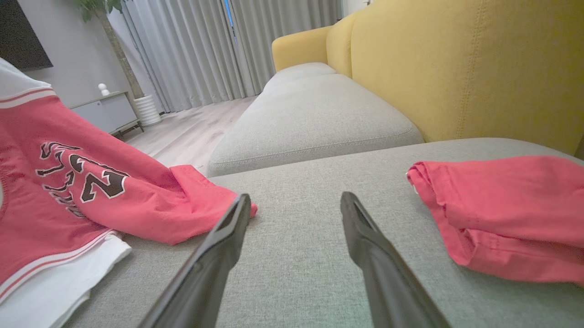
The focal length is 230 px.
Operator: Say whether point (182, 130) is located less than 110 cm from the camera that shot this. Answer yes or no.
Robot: No
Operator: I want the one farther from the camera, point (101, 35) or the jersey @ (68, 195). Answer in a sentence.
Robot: Point (101, 35) is farther.
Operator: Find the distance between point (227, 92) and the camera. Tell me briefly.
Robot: Roughly 343.4 cm from the viewpoint.
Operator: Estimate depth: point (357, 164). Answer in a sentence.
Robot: That's 34.2 cm.
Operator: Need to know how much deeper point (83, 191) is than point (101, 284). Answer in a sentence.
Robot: I'd say 6.5 cm.
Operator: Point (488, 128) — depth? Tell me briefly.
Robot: Maybe 44.2 cm.
